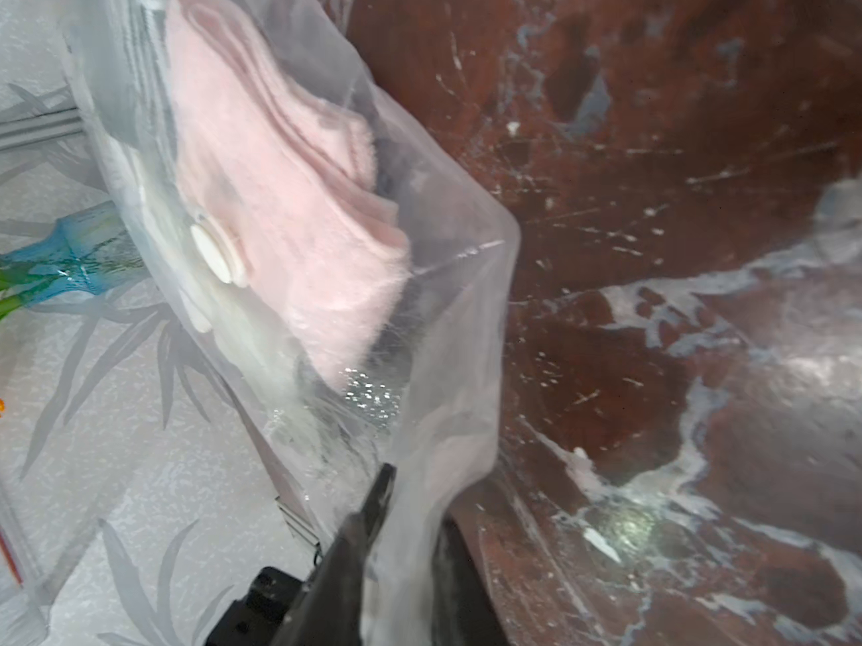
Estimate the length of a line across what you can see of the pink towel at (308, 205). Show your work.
True span: about 18.3 cm
Opposite edges: (167, 15), (389, 315)
Apparent span = sqrt((389 - 167)^2 + (315 - 15)^2) = 373 px
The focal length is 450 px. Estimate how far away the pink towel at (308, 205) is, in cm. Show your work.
Distance = focal length * true span / apparent span = 450 * 18.3 / 373 = 22.1 cm
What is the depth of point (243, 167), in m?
0.23
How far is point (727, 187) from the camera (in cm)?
10.5
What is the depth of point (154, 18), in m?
0.24
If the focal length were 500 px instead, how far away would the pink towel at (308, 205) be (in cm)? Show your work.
Distance = focal length * true span / apparent span = 500 * 18.3 / 373 = 24.5 cm
